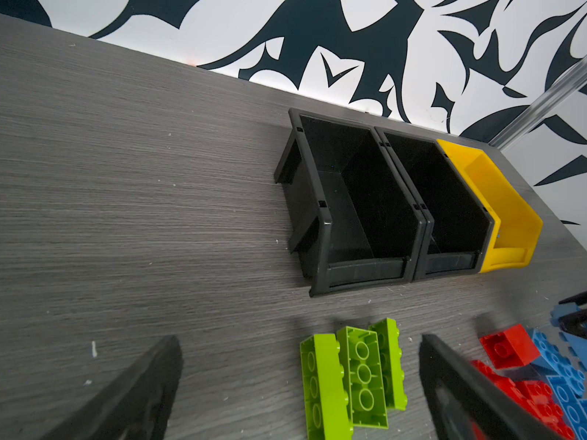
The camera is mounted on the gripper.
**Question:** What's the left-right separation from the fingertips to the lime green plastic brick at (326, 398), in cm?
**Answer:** 2.2 cm to the right

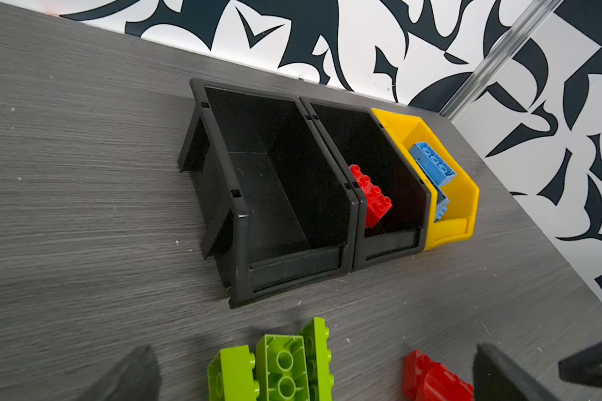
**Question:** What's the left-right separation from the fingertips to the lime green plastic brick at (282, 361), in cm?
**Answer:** 1.9 cm to the left

